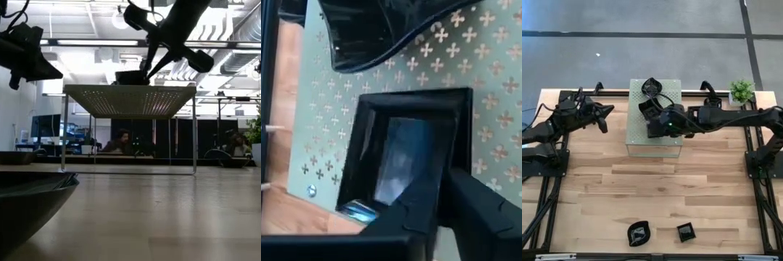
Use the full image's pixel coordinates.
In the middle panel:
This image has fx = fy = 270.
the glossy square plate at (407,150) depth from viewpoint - 0.131m.
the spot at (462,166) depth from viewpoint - 0.111m.
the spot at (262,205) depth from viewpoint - 0.522m.
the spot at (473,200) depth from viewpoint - 0.072m.
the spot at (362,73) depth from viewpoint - 0.173m.
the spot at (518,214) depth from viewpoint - 0.062m.
